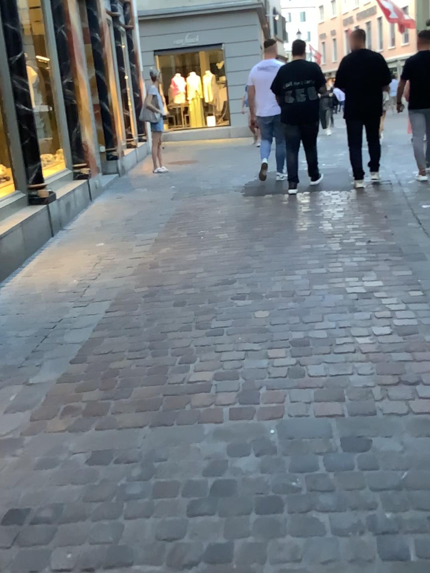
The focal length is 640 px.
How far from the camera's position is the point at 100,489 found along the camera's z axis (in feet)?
7.22

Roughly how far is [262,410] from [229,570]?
34.3 inches

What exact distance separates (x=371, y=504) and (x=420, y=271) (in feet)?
7.88

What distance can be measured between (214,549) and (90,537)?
389 mm

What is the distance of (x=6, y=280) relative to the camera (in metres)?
4.96

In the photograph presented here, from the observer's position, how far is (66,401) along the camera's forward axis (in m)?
2.87

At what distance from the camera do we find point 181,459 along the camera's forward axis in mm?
2314

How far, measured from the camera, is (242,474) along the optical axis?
2.19 meters

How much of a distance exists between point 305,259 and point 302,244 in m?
0.41

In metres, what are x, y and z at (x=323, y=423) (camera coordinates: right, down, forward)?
(0.41, 0.51, 2.45)

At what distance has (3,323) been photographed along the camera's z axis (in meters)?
4.01

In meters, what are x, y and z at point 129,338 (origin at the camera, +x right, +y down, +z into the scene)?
(-0.46, 0.28, 3.53)

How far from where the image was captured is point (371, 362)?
115 inches

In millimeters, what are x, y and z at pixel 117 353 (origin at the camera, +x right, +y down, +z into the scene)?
(-501, 344, 3340)

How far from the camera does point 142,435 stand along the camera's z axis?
251cm

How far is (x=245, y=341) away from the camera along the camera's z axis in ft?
10.8
